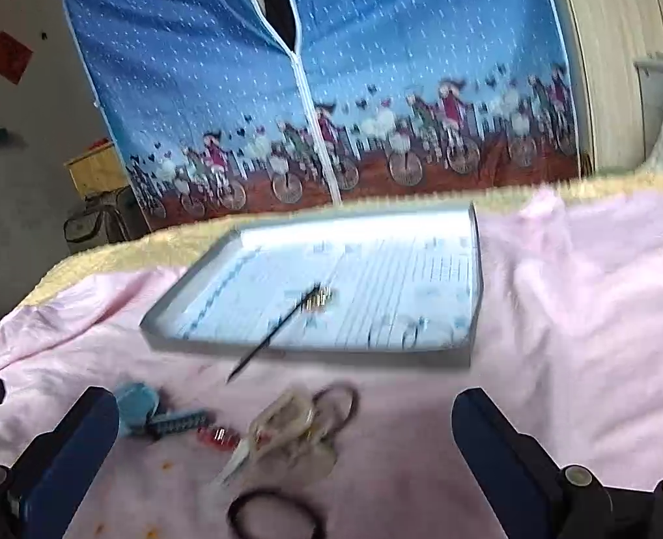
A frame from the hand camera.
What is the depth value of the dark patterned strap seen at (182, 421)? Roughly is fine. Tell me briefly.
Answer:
289 mm from the camera.
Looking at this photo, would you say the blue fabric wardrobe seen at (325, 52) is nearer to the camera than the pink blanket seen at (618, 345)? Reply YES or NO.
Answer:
NO
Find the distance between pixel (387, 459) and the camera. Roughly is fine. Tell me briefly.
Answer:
About 235 mm from the camera.
